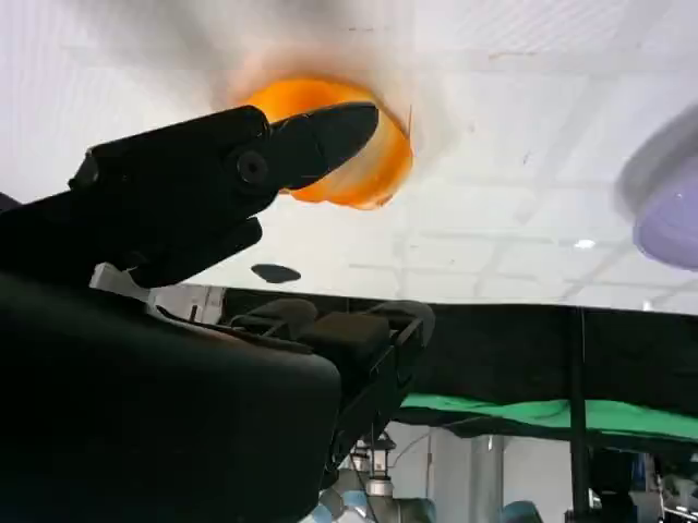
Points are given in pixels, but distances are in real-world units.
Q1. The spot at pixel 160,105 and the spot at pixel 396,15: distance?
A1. Best guess: 14.2 cm.

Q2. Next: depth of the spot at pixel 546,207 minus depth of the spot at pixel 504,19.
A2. Close to 13.5 cm.

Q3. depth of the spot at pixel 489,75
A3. Looks like 18.7 cm.

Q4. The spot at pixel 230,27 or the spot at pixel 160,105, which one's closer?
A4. the spot at pixel 230,27

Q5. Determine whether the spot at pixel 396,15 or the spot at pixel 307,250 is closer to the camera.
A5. The spot at pixel 396,15, I think.

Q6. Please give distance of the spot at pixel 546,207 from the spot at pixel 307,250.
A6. About 22.6 cm apart.

